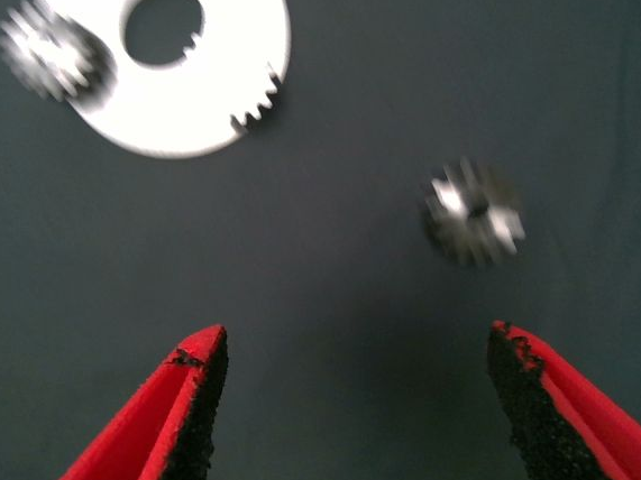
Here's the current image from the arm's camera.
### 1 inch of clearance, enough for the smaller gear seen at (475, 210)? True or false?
False.

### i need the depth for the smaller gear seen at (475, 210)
~8.9 inches.

